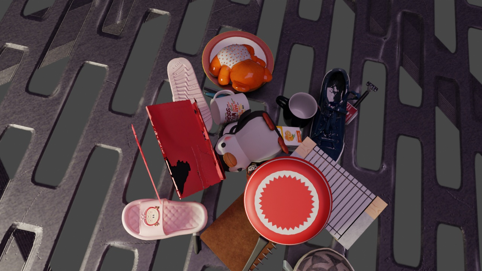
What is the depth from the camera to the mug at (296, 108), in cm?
102.6
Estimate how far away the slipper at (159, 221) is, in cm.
89.3
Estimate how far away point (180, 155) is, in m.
0.761
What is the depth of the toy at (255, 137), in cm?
90.6
